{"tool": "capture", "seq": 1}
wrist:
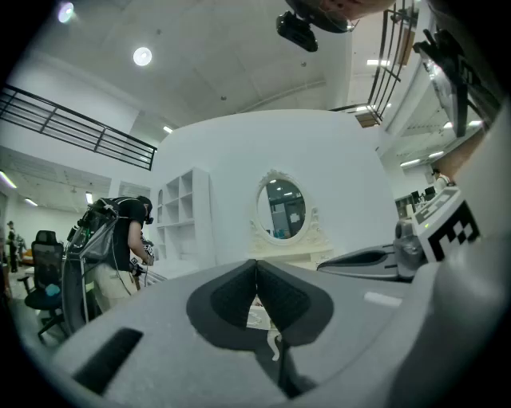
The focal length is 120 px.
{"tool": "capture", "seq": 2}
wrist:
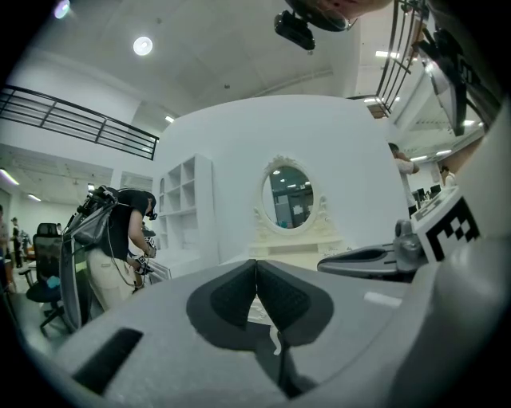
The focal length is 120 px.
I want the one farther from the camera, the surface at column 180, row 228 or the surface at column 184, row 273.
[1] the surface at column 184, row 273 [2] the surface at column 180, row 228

[2]

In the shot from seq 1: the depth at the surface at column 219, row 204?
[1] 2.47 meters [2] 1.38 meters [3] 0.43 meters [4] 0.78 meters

[2]

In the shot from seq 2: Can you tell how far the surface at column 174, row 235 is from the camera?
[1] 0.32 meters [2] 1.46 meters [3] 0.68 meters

[2]

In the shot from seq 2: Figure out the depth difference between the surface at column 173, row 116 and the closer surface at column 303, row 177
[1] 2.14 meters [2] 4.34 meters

[1]

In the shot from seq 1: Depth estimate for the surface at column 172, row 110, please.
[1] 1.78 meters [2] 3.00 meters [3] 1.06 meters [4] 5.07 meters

[2]

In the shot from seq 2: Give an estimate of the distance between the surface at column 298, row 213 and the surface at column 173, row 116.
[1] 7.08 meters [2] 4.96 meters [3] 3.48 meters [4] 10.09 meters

[2]

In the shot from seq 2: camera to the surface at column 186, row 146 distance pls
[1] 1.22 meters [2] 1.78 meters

[2]

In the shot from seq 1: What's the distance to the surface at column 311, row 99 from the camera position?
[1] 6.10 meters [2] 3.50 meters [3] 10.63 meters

[2]

